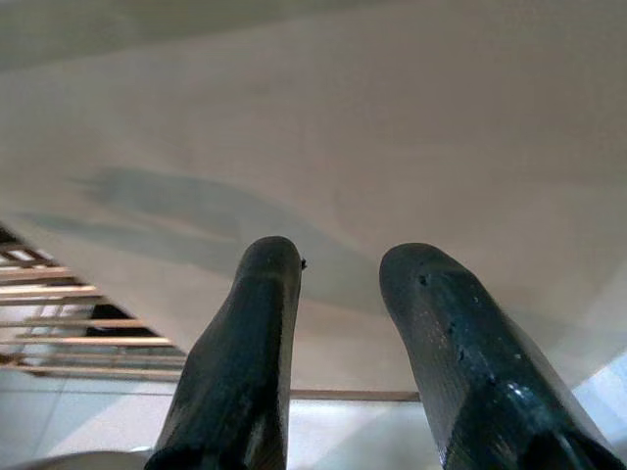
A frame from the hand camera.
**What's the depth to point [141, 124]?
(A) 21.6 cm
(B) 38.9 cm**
(A) 21.6 cm

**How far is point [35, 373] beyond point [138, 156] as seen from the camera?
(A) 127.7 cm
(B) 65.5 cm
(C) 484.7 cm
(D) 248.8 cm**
(B) 65.5 cm

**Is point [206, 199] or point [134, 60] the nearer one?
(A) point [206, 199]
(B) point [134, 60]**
(B) point [134, 60]

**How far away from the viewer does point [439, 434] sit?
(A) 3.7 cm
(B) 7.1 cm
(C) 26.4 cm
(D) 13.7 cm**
(B) 7.1 cm

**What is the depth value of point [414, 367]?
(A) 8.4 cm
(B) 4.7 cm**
(A) 8.4 cm

